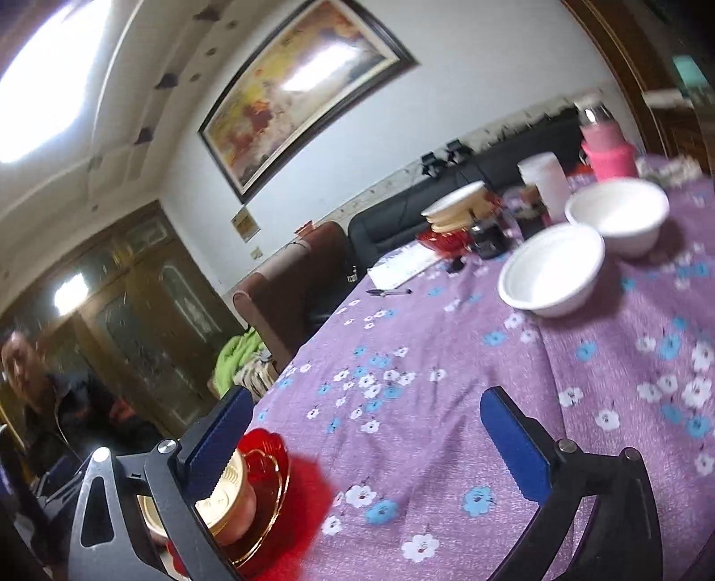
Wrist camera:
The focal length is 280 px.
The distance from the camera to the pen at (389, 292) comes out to 0.54 metres.
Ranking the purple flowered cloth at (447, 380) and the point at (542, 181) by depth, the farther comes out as the point at (542, 181).
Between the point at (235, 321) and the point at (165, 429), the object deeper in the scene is the point at (235, 321).
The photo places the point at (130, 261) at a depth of 2.29 metres.
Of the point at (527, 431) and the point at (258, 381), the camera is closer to the point at (527, 431).
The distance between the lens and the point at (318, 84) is 1.41 metres.
